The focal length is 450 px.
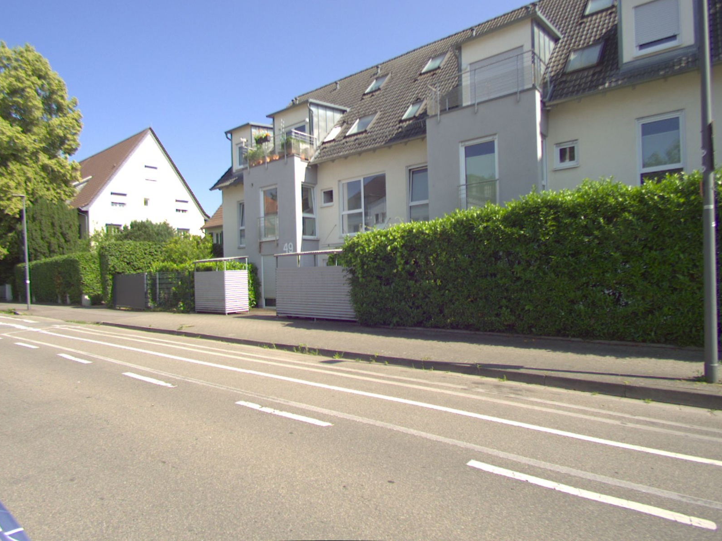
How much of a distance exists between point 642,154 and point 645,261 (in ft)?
20.0

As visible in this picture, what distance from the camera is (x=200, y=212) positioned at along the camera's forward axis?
150 ft

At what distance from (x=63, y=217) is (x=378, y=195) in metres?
23.4

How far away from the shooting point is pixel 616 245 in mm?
8229

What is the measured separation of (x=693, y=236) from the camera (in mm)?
7564

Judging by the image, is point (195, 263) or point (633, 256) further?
point (195, 263)

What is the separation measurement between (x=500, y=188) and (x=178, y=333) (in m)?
10.2

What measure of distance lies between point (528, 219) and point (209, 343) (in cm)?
824

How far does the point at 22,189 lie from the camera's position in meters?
30.3

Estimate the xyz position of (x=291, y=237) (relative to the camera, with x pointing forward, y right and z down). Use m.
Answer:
(18.60, -2.89, -1.35)

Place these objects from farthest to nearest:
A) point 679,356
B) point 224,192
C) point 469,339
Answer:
point 224,192 > point 469,339 > point 679,356

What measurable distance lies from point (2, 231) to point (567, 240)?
3628 centimetres

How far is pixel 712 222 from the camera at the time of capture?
740 centimetres

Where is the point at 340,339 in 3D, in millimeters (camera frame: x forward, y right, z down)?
(10737, -495, 1597)

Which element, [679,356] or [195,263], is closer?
[679,356]

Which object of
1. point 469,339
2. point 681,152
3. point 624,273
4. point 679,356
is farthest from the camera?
point 681,152

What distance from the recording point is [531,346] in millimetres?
8930

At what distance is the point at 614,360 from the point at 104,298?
72.5 ft

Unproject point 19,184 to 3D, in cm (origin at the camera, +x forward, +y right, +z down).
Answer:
(3016, -2398, -590)

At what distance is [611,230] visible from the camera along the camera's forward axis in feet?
26.8

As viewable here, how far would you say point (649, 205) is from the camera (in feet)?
26.0

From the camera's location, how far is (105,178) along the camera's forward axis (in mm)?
40394

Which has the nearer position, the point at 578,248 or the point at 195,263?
the point at 578,248
